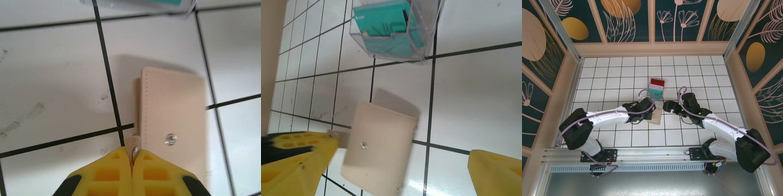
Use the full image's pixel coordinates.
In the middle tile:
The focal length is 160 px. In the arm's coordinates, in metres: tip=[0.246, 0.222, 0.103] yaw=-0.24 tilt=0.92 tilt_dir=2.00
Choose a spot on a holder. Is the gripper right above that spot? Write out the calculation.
Holder: pixel (379, 151)
Where the gripper would land: (452, 147)
Error right in the picture ≈ -0.081 m
Error up in the picture ≈ -0.006 m
Picture right, in the arm's axes = (cos(yaw), sin(yaw)) = (cos(-0.24), sin(-0.24)) = (0.971, -0.238)
Picture up, in the arm's axes = (-sin(yaw), cos(yaw)) = (0.238, 0.971)
Move = error right * picture right + error up * picture up = -0.081 * (0.971, -0.238) + (-0.006) * (0.238, 0.971) = (-0.080, 0.013) m
Target = tip + move = (0.246, 0.222) + (-0.080, 0.013) = (0.166, 0.235) m
Distance to move = sqrt((-0.080)^2 + 0.013^2) = 0.081 m
Lined up (within 0.02 m)? 0.081 >= 0.02, so no
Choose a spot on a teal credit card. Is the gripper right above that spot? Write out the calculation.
Teal credit card: pixel (383, 18)
Where the gripper would land: (452, 147)
Error right in the picture ≈ -0.046 m
Error up in the picture ≈ 0.141 m
Picture right, in the arm's axes = (cos(yaw), sin(yaw)) = (cos(-0.24), sin(-0.24)) = (0.971, -0.238)
Picture up, in the arm's axes = (-sin(yaw), cos(yaw)) = (0.238, 0.971)
Move = error right * picture right + error up * picture up = -0.046 * (0.971, -0.238) + 0.141 * (0.238, 0.971) = (-0.011, 0.148) m
Target = tip + move = (0.246, 0.222) + (-0.011, 0.148) = (0.235, 0.370) m
Distance to move = sqrt((-0.011)^2 + 0.148^2) = 0.148 m
Lined up (within 0.02 m)? 0.148 >= 0.02, so no
